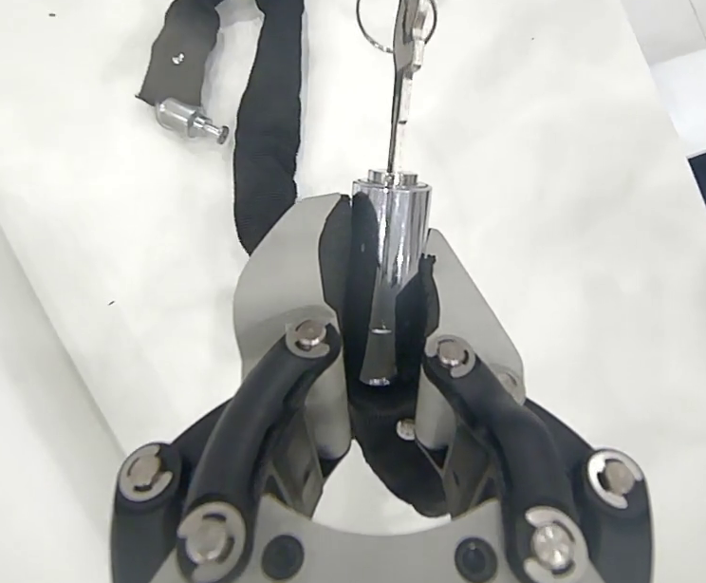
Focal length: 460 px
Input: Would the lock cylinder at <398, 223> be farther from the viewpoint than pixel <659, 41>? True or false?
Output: false
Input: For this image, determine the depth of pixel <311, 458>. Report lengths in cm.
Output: 9.3 cm
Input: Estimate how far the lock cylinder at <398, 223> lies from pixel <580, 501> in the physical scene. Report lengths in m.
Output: 0.066 m
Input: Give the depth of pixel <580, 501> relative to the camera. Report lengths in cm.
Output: 7.1 cm
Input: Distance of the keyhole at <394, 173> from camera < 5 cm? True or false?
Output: false
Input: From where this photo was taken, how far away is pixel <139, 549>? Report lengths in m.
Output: 0.069 m
